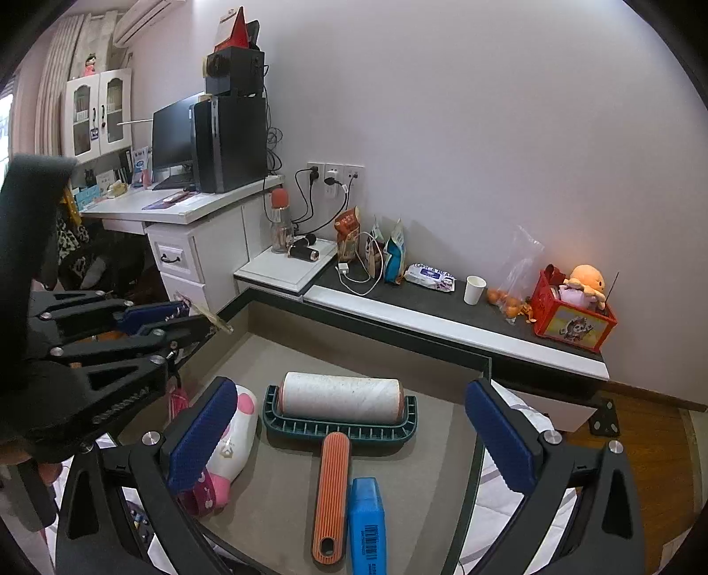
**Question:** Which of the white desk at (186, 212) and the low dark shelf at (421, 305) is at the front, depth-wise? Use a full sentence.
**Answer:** Between the white desk at (186, 212) and the low dark shelf at (421, 305), the one more in the foreground is the white desk.

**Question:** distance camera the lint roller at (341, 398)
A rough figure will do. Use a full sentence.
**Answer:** Looking through the camera, the lint roller at (341, 398) is about 21cm away.

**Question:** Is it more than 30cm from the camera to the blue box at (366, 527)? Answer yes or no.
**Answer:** No.

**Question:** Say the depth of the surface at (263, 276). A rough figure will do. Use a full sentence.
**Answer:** The image puts the surface at (263, 276) at a depth of 95cm.

